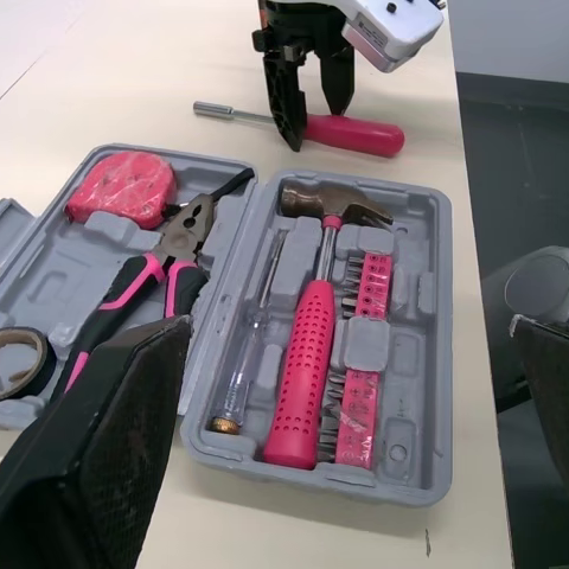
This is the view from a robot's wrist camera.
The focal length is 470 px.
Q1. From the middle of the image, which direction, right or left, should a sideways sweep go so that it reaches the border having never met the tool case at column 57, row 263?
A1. right

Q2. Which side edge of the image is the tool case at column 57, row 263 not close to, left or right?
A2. right

